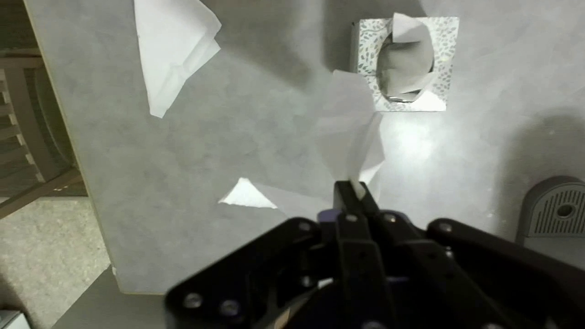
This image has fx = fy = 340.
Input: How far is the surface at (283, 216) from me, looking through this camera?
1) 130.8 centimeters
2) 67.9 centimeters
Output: 2) 67.9 centimeters
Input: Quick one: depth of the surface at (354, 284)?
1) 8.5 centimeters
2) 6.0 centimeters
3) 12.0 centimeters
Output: 1) 8.5 centimeters
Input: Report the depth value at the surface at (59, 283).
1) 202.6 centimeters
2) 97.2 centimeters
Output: 1) 202.6 centimeters
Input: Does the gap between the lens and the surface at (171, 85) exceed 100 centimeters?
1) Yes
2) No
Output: 2) No
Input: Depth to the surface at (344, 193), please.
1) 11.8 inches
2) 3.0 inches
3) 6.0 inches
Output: 3) 6.0 inches
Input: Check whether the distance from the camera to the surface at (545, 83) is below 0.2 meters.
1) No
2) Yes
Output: 1) No
